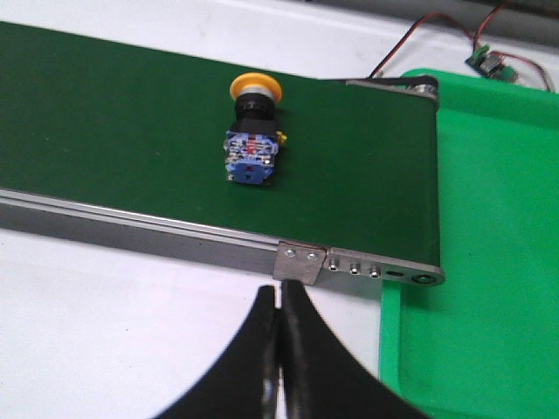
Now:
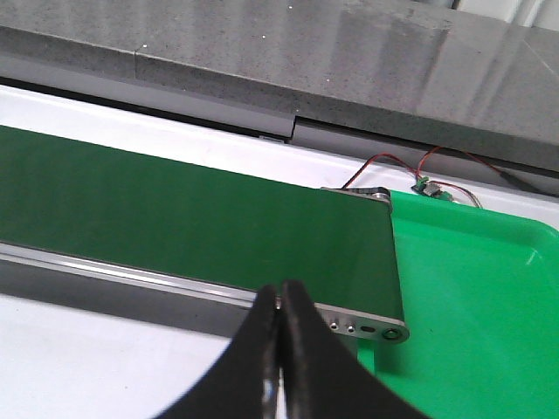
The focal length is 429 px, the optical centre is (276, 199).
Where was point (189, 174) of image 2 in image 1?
[179, 70]
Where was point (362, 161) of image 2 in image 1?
[407, 25]
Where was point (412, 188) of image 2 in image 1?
[467, 61]
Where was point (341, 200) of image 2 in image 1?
[375, 98]
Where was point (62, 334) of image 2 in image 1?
[53, 271]
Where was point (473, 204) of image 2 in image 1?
[543, 85]
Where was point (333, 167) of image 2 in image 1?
[367, 35]
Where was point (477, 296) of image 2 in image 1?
[530, 208]
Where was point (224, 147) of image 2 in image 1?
[228, 13]
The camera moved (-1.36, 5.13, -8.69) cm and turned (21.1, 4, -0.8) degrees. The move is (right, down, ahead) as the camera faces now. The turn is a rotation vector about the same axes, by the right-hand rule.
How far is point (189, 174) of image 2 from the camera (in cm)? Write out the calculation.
Same point in image 1: (179, 70)
Lens distortion: small
Without the rotation = (179, 70) rotated by (-21.1, -4, 0.8) degrees = (152, 229)
Parallax in y = 229 − 174 = 55 px
Pixels from centre = 229 − 199 = 30 px
Depth = (focal length × move down − pixels from centre × move ahead) / parallax = (429 × 5.13 − 30 × (-8.69)) / 55 = (2200.77 − (-260.7)) / 55 = 2461.47 / 55 = 44.8 cm
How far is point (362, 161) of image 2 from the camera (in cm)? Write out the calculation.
Same point in image 1: (407, 25)
Lens distortion: small
Without the rotation = (407, 25) rotated by (-21.1, -4, 0.8) degrees = (368, 195)
Parallax in y = 195 − 161 = 34 px
Pixels from centre = 195 − 199 = -4 px
Depth = (focal length × move down − pixels from centre × move ahead) / parallax = (429 × 5.13 − (-4) × (-8.69)) / 34 = (2200.77 − 34.76) / 34 = 2166.01 / 34 = 63.7 cm
